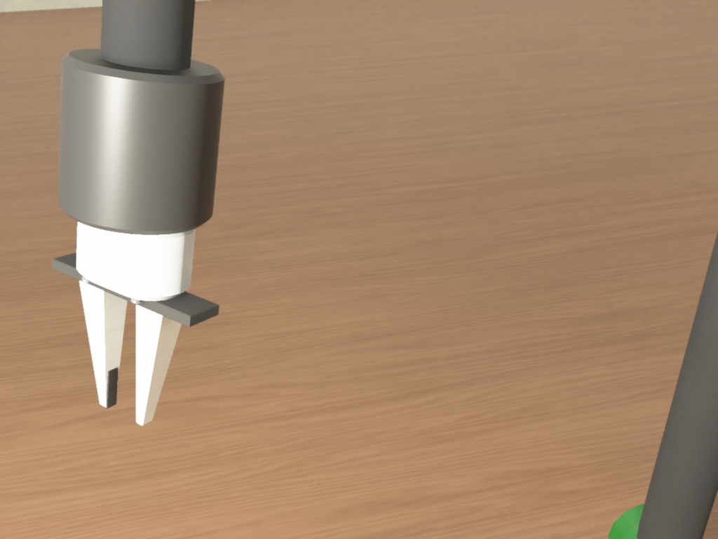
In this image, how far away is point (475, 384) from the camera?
0.947 metres

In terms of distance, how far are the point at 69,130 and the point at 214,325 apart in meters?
0.712

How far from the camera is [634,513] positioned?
23.35 inches

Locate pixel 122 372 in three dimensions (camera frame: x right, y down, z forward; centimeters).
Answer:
(-27.8, 12.1, 97.8)

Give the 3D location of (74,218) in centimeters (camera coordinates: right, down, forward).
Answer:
(-13.2, -2.4, 38.5)

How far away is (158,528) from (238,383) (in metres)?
0.229

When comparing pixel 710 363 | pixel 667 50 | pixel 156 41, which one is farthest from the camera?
pixel 667 50

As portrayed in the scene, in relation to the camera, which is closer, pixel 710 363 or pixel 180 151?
pixel 180 151

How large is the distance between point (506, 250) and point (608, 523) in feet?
1.845

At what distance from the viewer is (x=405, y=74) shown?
86.68 inches

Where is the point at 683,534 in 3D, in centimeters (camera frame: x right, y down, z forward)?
(21.3, 17.4, 54.7)

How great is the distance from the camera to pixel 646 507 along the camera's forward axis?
565 mm

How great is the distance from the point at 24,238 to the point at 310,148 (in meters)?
0.599

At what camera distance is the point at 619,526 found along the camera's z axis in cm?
59.5

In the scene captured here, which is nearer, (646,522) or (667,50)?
(646,522)

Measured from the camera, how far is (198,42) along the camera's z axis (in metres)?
2.577

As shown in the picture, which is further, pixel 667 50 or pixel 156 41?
pixel 667 50

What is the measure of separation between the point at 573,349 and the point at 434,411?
0.215 m

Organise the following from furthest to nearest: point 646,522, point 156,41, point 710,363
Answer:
1. point 646,522
2. point 710,363
3. point 156,41

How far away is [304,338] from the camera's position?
1.039 meters

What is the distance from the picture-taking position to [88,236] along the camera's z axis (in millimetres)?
406

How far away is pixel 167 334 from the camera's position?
42.1 centimetres

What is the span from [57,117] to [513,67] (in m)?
1.181
